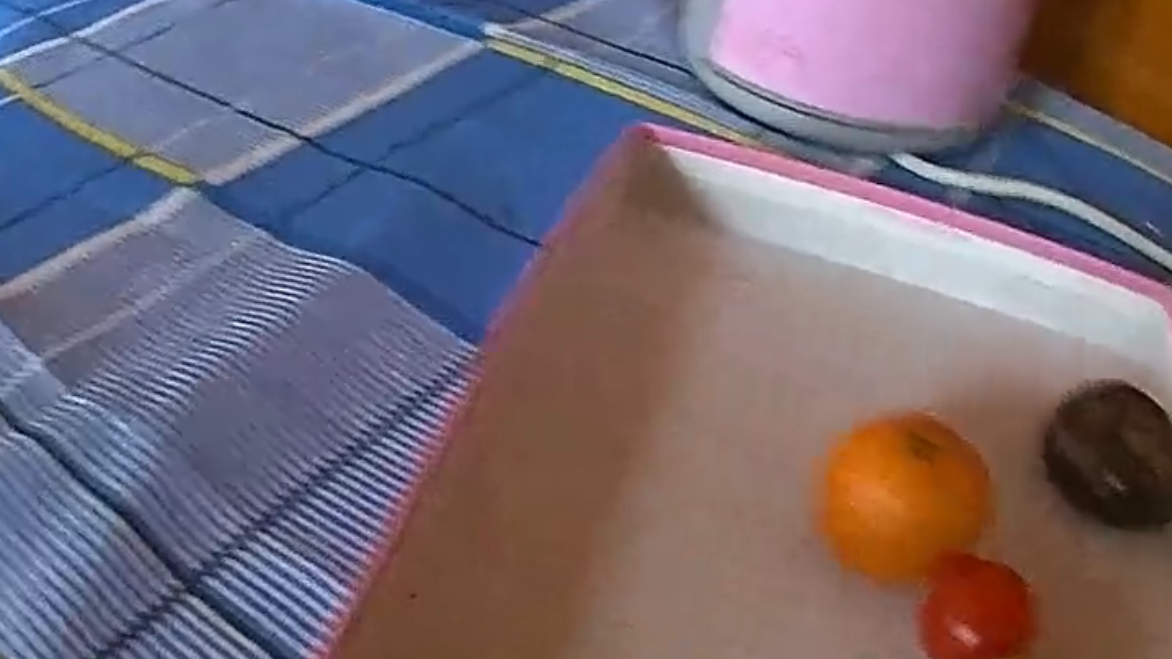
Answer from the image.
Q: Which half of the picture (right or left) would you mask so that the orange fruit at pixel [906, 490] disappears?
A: right
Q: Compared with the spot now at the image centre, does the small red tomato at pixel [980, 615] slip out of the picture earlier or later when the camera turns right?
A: later
